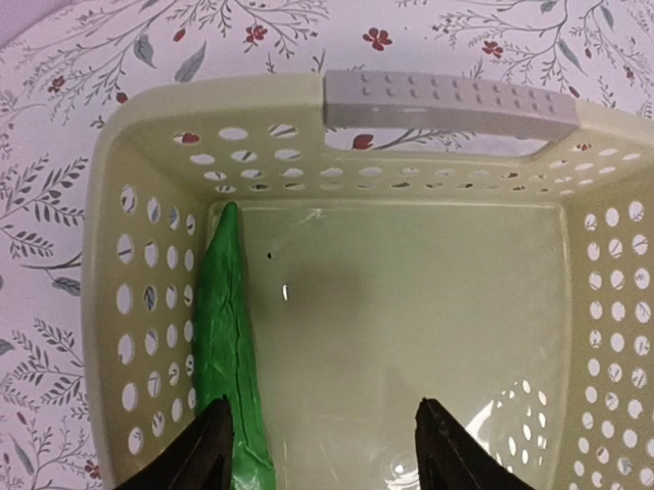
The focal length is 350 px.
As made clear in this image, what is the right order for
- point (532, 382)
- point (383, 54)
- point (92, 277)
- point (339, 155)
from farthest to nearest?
point (383, 54), point (532, 382), point (339, 155), point (92, 277)

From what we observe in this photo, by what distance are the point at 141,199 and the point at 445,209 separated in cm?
13.2

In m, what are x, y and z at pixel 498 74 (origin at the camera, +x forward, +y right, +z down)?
(0.175, 0.104, -0.100)

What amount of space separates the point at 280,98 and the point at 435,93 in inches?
1.59

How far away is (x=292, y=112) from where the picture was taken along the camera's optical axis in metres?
0.087

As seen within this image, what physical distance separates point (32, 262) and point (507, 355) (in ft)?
0.894

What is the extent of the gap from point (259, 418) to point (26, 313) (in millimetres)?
158

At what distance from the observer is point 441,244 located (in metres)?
0.160

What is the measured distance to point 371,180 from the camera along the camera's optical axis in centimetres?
13.8

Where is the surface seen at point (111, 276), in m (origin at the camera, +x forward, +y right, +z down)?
(0.085, -0.059, 0.010)

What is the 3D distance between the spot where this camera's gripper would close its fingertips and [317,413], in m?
0.064

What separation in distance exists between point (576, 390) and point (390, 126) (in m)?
0.169

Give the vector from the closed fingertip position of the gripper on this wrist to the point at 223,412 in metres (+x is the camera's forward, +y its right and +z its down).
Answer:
(-0.008, -0.028, -0.004)

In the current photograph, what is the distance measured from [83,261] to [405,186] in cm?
12.5

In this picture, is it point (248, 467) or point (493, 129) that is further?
point (248, 467)

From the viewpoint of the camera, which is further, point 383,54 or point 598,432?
point 383,54

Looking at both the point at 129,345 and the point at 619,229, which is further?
the point at 619,229

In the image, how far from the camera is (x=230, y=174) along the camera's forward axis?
127mm

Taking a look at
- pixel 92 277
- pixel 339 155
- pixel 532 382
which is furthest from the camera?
pixel 532 382

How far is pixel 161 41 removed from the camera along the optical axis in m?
0.176

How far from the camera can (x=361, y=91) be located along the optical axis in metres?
0.083

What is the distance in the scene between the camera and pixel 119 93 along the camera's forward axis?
17.2cm

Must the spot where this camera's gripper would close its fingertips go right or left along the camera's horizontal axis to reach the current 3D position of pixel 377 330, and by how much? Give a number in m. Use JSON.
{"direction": "right", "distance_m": 0.024}

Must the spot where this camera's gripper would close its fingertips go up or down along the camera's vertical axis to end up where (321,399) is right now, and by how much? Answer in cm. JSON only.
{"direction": "down", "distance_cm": 2.2}

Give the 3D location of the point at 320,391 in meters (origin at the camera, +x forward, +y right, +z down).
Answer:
(0.151, -0.002, 0.070)

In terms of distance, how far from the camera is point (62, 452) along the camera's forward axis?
145mm

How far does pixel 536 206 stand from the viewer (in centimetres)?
16.2
